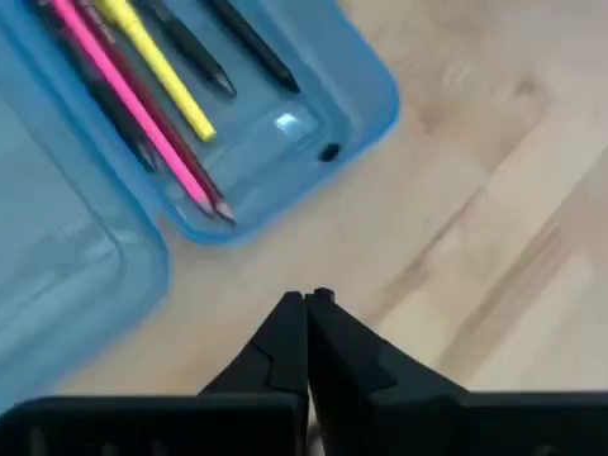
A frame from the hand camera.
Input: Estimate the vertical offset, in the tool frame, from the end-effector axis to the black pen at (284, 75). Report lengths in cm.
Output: 6.0 up
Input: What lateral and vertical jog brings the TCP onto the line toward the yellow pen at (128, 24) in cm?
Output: 7.9 to the left / 8.4 up
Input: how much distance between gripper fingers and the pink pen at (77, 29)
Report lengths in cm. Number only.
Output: 18.3
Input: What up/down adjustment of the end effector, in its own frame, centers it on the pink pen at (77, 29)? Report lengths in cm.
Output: 8.1 up
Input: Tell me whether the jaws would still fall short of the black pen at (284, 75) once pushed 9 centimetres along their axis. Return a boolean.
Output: true
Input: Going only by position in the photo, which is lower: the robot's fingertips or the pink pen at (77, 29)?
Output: the robot's fingertips
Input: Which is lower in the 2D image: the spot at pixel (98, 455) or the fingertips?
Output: the spot at pixel (98, 455)
